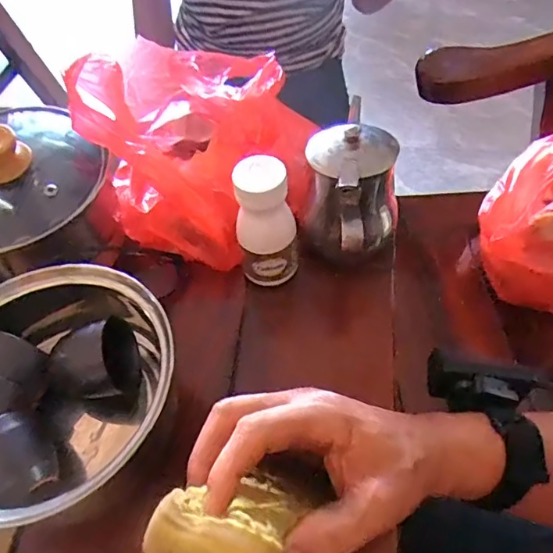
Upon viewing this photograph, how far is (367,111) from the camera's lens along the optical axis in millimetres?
1452

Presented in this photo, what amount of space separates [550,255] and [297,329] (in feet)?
1.17

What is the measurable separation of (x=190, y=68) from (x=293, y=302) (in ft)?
0.85

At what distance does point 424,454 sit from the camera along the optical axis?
0.30 meters

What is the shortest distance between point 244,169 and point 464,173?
1.14 m

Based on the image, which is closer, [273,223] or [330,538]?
[330,538]

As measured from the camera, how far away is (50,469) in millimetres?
302

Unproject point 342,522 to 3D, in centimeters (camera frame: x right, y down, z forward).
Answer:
(3.3, 12.3, 25.3)

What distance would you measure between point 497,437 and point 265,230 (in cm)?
21.7

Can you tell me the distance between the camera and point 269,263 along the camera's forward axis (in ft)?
1.38

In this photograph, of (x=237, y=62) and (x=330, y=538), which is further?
(x=237, y=62)

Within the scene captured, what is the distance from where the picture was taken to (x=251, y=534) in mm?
226

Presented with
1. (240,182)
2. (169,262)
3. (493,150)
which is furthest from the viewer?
(493,150)

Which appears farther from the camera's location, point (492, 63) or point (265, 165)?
point (492, 63)

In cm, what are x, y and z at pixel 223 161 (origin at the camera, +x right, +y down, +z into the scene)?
(-4.6, -10.2, 44.5)

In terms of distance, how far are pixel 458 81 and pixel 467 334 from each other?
1.355 feet

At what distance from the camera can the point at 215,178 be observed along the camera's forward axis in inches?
17.52

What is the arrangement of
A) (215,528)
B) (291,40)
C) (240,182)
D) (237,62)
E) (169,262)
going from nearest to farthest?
(215,528) < (240,182) < (169,262) < (237,62) < (291,40)

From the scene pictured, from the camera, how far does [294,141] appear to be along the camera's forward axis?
0.47 meters

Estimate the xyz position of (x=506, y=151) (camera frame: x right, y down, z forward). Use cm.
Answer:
(61.6, -33.4, 135.1)

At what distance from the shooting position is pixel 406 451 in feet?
0.94

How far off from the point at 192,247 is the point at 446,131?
1.13 m

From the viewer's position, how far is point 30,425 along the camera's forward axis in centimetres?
31.2
